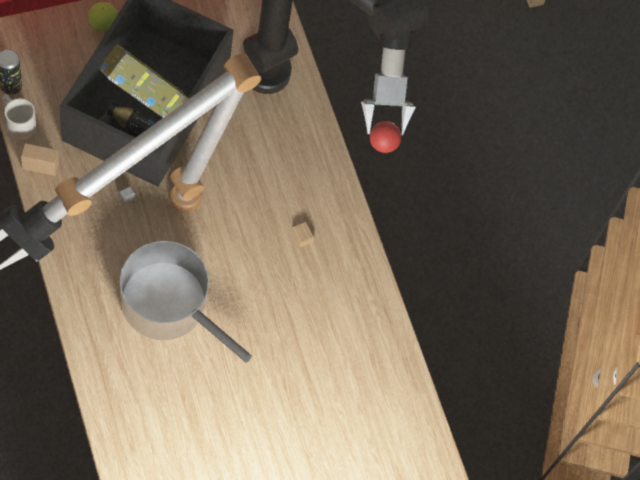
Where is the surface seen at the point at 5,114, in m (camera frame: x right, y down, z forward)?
(-0.739, -0.295, 3.844)

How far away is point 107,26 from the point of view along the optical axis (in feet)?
13.167

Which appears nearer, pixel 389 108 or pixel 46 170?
pixel 46 170

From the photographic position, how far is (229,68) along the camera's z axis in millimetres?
3451

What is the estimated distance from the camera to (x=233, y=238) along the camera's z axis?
12.677 ft

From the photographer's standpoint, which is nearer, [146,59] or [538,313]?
[146,59]

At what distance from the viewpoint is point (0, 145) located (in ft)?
15.054

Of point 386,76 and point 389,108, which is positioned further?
point 389,108

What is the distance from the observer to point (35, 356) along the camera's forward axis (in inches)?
171.04

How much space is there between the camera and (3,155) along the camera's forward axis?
180.18 inches

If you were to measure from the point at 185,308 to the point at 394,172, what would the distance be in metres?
1.115

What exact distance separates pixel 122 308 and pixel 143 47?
703 millimetres

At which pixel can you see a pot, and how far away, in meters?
[168, 294], 3.783 meters

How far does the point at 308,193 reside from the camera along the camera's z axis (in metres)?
3.935

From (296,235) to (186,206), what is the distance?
26.8 cm

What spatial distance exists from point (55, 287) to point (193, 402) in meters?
0.420

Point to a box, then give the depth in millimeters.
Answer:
(142, 82), 3739 millimeters

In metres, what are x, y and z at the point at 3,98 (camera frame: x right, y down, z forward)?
(-0.753, -0.337, 3.896)

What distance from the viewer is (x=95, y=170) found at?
3.480 metres
